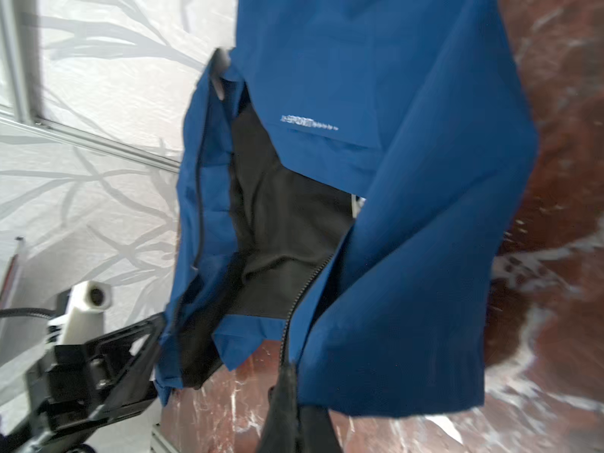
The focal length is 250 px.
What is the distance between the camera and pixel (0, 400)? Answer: Looks like 20.2 inches.
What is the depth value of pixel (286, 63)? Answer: Roughly 11.8 inches from the viewpoint.
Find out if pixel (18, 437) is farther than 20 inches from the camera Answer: No.
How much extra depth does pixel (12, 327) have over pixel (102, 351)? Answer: 12.2 inches farther.
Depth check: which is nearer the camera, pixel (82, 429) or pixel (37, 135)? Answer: Pixel (82, 429), by the look of it.
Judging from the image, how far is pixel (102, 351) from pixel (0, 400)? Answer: Around 22.3 inches, point to point.
